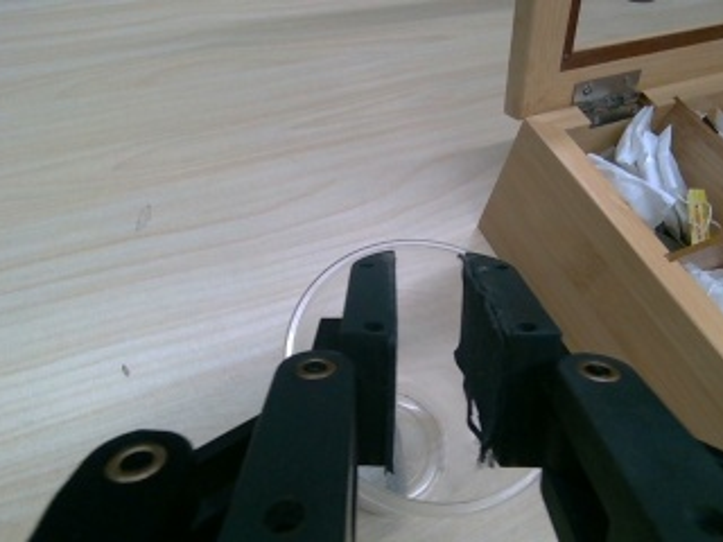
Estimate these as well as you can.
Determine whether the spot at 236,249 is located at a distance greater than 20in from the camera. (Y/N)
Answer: N
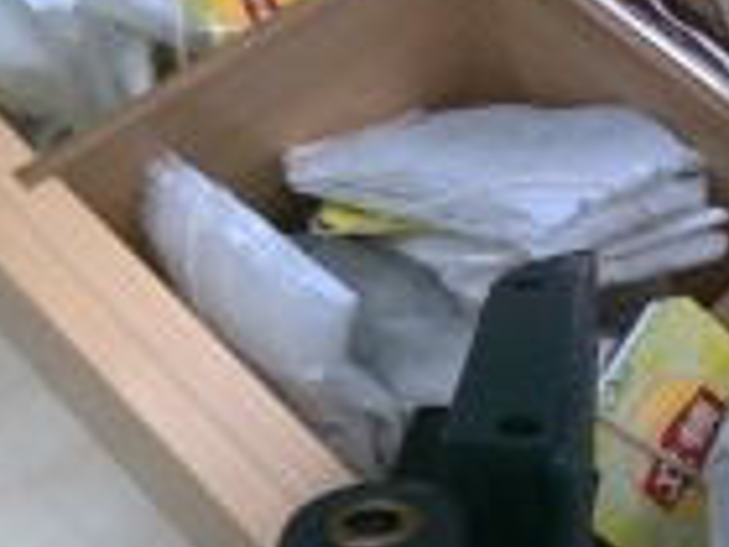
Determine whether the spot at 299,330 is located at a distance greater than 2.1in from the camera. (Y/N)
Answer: Y
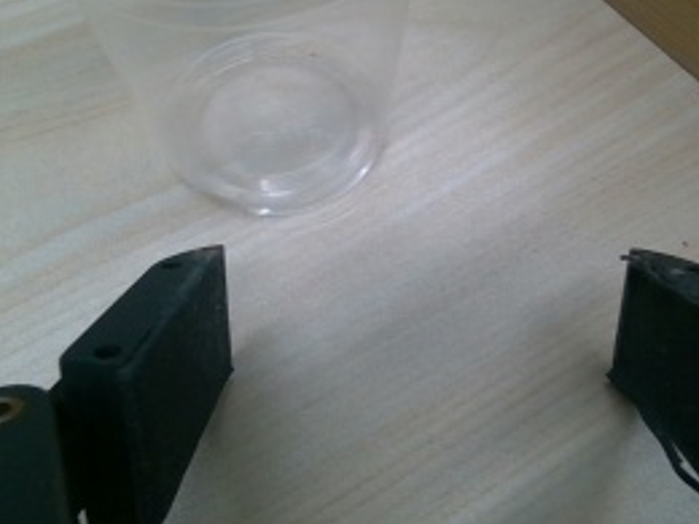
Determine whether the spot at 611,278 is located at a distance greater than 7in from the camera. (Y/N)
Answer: N
